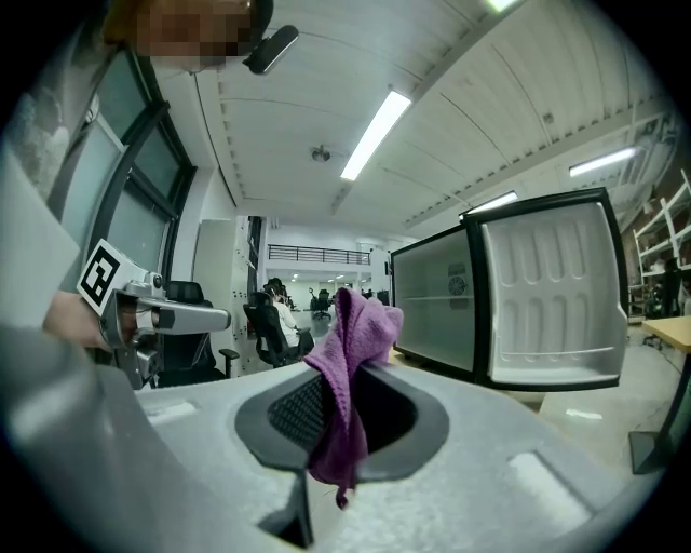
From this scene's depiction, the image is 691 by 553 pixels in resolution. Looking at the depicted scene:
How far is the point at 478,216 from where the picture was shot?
12.72 inches

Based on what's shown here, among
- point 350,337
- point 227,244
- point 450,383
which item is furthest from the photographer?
point 227,244

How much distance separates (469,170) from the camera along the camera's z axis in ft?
6.049

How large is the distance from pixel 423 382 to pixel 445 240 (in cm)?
54.1

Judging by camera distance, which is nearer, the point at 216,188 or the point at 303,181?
the point at 216,188

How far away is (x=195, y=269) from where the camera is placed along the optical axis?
4.106 ft

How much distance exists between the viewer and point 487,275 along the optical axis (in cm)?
30.7

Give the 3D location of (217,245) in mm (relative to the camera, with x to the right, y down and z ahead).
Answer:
(-1271, -321, 1344)

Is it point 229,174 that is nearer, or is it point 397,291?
point 397,291

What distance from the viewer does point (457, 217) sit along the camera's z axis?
303.8 cm

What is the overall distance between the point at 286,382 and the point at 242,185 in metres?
3.126

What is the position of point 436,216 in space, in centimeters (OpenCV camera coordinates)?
(190.5, -131.3, 309.2)

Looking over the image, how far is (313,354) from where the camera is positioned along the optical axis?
87 mm

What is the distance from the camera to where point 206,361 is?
920 millimetres

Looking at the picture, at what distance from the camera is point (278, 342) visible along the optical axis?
4.957ft

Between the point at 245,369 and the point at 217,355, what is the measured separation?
1.636ft

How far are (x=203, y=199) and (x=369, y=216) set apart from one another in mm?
2976
